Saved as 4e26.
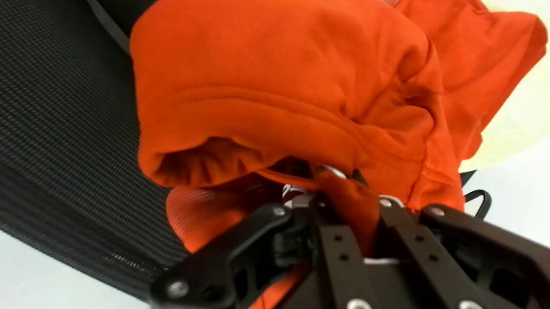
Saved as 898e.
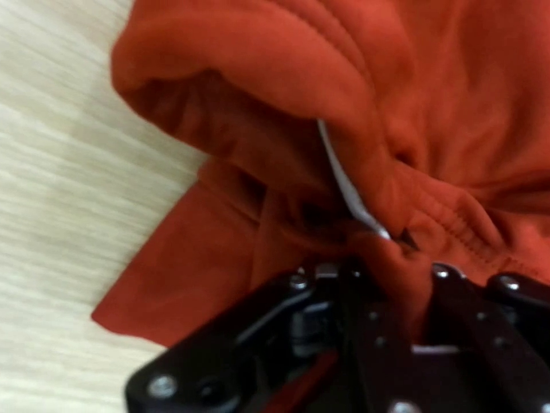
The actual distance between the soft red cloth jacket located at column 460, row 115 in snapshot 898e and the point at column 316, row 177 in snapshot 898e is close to 7 cm.
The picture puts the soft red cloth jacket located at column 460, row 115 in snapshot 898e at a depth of 16 cm.
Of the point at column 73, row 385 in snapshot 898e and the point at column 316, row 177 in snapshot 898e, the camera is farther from the point at column 73, row 385 in snapshot 898e.
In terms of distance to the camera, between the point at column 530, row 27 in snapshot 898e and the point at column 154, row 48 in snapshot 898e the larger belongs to the point at column 530, row 27 in snapshot 898e.
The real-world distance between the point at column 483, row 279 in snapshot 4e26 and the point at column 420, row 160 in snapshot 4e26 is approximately 8 cm.
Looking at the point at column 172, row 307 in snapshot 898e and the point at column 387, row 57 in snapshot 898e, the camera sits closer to the point at column 387, row 57 in snapshot 898e.
